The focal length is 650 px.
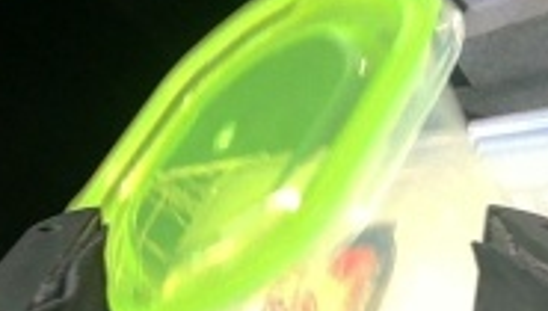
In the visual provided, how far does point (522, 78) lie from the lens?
1556mm

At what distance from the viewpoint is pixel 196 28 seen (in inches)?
50.03

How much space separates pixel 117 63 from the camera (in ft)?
4.055

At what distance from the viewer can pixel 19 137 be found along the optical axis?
1.136 metres

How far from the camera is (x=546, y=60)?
60.55 inches

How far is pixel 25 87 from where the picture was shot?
1.138 m

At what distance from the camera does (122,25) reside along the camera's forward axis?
1236 mm

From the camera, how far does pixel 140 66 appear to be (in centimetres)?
126.6

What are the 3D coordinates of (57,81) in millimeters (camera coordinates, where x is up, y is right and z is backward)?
(134, -396, -1172)

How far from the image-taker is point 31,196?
1150mm
